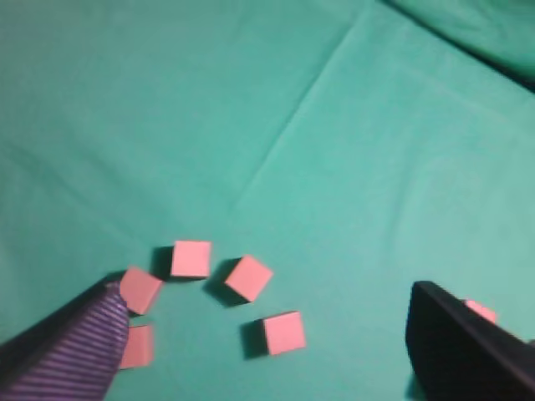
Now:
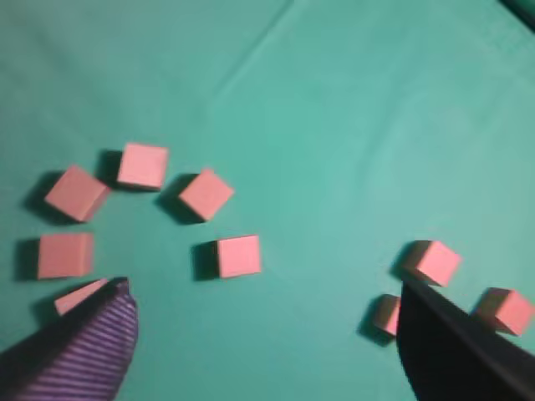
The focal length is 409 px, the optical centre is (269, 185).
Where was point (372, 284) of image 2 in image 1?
hidden
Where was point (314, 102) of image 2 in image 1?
[334, 179]
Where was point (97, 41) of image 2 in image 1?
[143, 153]
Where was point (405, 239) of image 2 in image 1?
hidden
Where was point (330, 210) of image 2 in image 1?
[363, 277]
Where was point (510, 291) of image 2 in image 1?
out of view
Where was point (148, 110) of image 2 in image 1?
[190, 207]
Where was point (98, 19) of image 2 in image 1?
[142, 135]
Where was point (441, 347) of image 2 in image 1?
on the gripper
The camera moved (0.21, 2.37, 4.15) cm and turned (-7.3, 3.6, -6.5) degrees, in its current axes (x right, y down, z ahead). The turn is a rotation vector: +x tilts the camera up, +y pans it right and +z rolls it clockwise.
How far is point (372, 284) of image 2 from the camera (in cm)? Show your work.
Match in image 1: hidden, so can't triangulate
Estimated depth ≈ 37.1 cm
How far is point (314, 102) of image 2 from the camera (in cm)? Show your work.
Match in image 1: (334, 179)
Lens distortion: small
With the camera's turn undone = (334, 179) rotated by (7.3, -3.6, 6.5) degrees = (312, 133)
Disparity in y = 133 − 102 = 31 px
Pixels from centre = 133 − 185 = -52 px
Depth = (focal length × move down − pixels from centre × move ahead) ÷ disparity = (409 × 2.37 − (-52) × 4.15) ÷ 31 = (969.33 − (-215.8)) ÷ 31 = 1185.13 ÷ 31 = 38.2 cm
